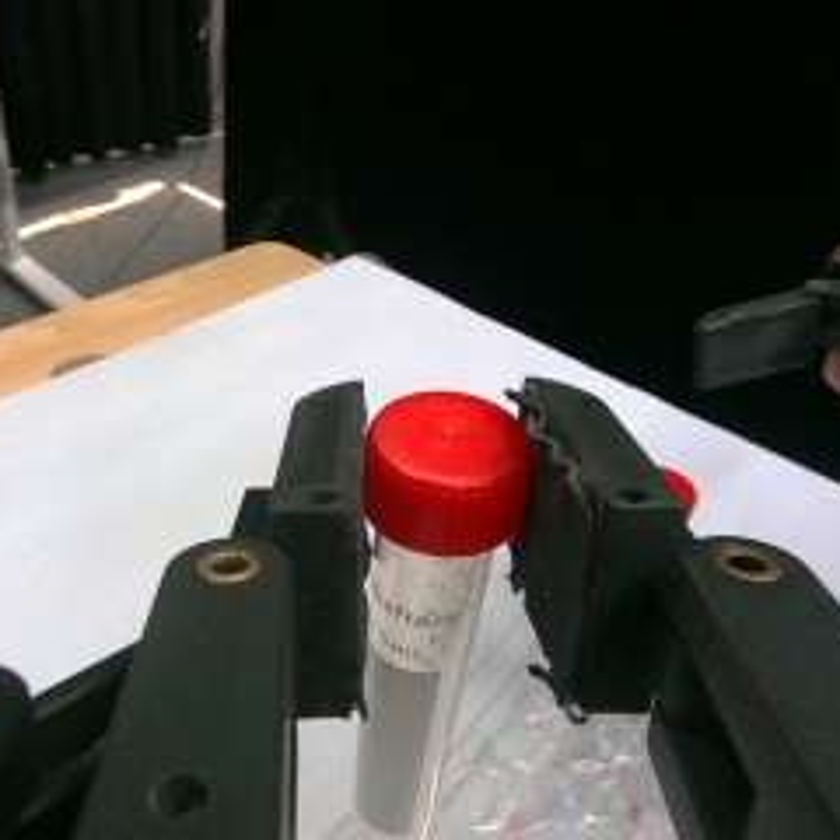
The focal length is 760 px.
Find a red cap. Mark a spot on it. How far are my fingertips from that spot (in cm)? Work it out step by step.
Where the fingertips would meet: at (436, 471), depth ≈ 11.4 cm
Red cap: at (446, 442), depth ≈ 8.5 cm
Ahead = object depth − fingertip depth = 8.5 − 11.4 = -2.9 cm
Right of the fingertips ≈ -0.1 cm
Down from the fingertips ≈ -0.5 cm
Total distance = √(ahead² + right² + down²) = √((-2.9)² + (-0.1)² + (-0.5)²) = 2.9 cm
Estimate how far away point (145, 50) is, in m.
2.279
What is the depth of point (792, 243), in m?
0.885
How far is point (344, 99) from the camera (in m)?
1.386
